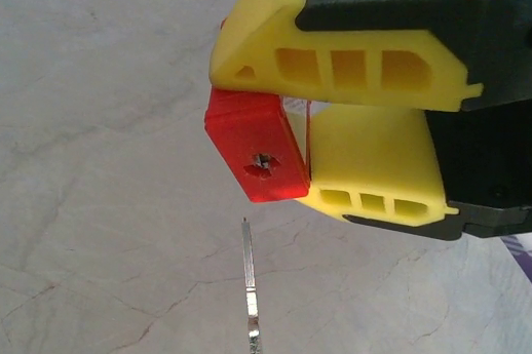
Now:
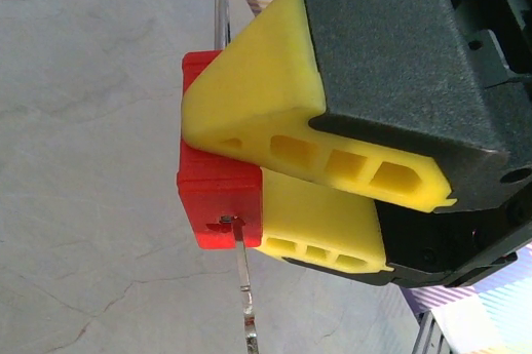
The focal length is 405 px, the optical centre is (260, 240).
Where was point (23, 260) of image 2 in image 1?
[91, 266]
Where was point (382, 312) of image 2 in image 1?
[503, 307]
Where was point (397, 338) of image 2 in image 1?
[526, 338]
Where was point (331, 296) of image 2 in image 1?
[431, 290]
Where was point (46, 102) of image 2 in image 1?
[114, 119]
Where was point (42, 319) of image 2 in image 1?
[108, 320]
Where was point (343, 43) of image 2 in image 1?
moved
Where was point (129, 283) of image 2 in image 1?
[194, 284]
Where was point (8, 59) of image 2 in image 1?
[81, 86]
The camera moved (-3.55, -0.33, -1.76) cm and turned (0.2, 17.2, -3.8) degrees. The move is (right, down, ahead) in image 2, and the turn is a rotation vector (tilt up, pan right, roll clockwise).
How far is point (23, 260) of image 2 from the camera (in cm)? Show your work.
Same point in image 1: (91, 266)
Lens distortion: small
With the camera's turn undone = (91, 266) rotated by (-0.2, -17.2, 3.8) degrees = (-80, 255)
Parallax in x = -80 - 23 = -103 px
Pixels from centre = -80 - 260 = -340 px
Depth = (focal length * move right - pixels from centre * move ahead) / parallax = (405 * (-3.55) - (-340) * (-1.76)) / (-103) = (-1437.75 - 598.4) / (-103) = -2036.15 / (-103) = 19.8 cm
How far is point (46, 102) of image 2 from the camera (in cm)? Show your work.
Same point in image 1: (114, 119)
Lens distortion: small
With the camera's turn undone = (114, 119) rotated by (-0.2, -17.2, 3.8) degrees = (-34, 84)
Parallax in x = -34 - 46 = -80 px
Pixels from centre = -34 - 260 = -294 px
Depth = (focal length * move right - pixels from centre * move ahead) / parallax = (405 * (-3.55) - (-294) * (-1.76)) / (-80) = (-1437.75 - 517.44) / (-80) = -1955.19 / (-80) = 24.4 cm
